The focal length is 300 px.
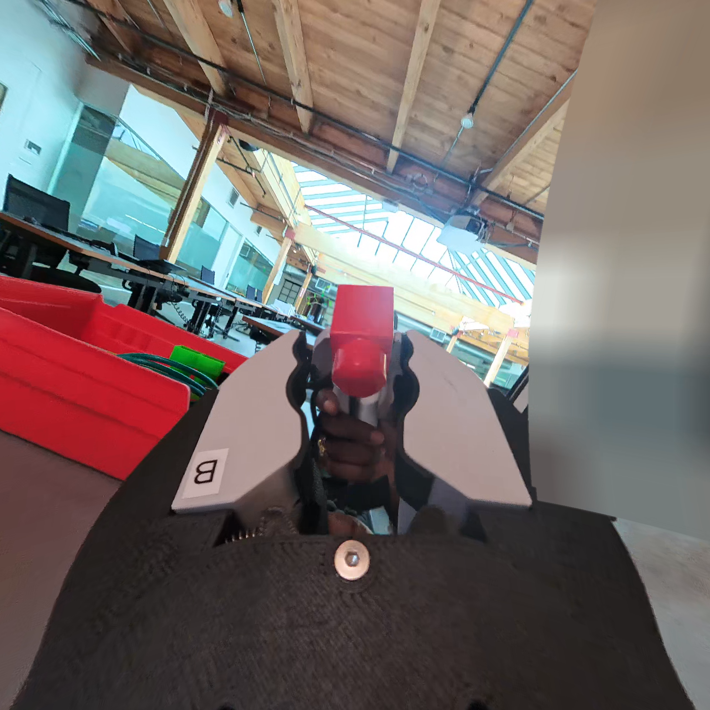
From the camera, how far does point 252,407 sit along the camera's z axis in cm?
8.5

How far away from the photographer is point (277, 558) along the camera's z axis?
0.163 feet

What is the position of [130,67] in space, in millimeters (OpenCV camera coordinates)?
(-3015, -3859, 4004)

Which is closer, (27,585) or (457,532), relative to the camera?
(457,532)

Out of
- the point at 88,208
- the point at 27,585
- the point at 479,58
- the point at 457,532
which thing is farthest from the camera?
the point at 88,208

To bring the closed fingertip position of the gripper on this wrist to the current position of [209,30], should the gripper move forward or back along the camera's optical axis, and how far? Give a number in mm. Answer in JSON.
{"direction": "forward", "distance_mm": 3233}

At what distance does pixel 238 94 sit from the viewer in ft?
13.418

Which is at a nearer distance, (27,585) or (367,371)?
(367,371)

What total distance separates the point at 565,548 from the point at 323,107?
4990 mm

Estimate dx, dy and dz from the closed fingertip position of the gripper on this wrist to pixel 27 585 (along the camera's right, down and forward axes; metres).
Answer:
(-0.173, 0.132, 0.015)

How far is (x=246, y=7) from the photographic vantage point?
2.918m

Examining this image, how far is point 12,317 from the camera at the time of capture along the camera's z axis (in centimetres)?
23.5

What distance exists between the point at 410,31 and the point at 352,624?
3753 mm

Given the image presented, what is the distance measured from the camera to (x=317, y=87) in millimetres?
3532

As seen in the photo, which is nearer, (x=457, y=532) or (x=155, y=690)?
(x=155, y=690)

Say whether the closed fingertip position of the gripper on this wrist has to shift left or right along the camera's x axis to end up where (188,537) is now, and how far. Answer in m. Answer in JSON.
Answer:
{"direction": "left", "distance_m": 0.031}

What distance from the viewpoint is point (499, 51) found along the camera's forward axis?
93.71 inches

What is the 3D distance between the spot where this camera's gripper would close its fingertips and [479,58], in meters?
3.567

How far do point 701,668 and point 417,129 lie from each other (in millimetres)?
4431

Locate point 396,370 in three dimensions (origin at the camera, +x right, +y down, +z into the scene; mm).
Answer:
(28, 10, 197)

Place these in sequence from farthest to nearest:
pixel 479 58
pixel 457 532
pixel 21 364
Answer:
pixel 479 58, pixel 21 364, pixel 457 532

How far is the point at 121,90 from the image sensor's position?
4.124m

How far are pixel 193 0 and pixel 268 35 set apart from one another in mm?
790

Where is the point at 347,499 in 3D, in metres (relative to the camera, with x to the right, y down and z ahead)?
(-0.006, 0.115, 0.238)

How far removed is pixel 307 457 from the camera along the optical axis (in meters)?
0.075

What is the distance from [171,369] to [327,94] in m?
4.545

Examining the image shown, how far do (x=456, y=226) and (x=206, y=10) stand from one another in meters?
3.531
